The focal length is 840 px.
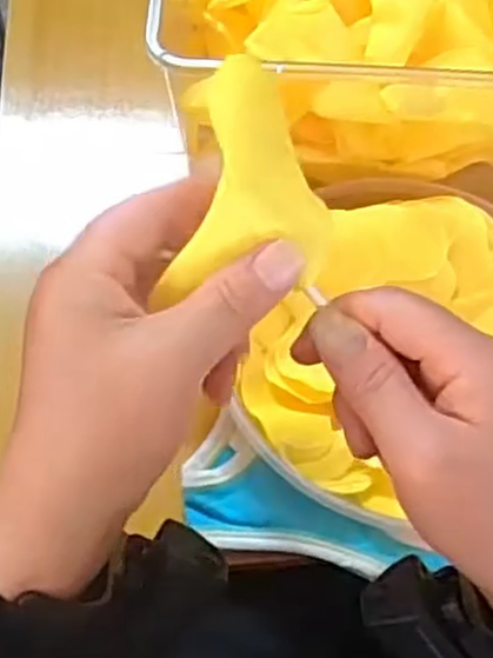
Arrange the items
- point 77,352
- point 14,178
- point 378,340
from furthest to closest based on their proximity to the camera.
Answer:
point 14,178 → point 378,340 → point 77,352

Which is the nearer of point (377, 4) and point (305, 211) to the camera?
point (305, 211)

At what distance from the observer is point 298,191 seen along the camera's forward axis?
0.982 ft

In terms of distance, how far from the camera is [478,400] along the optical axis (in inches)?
11.41

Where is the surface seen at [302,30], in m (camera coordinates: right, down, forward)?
(0.033, -0.176, 0.485)

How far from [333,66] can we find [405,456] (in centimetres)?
28.3

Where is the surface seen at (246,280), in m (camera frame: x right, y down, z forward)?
(0.000, -0.017, 0.290)

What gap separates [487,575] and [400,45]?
35.0 cm

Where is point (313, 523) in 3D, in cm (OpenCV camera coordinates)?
(3.7, 10.6, 47.1)

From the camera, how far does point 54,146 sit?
1.975 feet

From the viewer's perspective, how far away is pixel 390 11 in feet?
1.71

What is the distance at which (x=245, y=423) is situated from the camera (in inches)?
17.80

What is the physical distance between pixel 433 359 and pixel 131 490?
0.12m

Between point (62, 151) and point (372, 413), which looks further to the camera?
point (62, 151)

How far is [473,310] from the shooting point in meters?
0.49

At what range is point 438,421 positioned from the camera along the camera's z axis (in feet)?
0.95

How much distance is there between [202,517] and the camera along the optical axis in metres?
0.46

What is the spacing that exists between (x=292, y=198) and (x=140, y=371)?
8.2cm

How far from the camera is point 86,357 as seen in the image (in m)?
0.28

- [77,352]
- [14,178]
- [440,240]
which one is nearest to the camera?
[77,352]

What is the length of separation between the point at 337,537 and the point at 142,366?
229mm

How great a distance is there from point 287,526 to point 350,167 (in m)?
0.23
